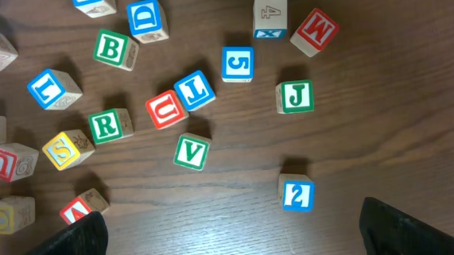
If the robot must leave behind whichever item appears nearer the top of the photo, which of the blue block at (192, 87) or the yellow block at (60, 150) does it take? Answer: the yellow block
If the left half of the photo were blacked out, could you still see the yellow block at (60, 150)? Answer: no
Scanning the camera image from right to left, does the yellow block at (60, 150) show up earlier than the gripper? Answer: no
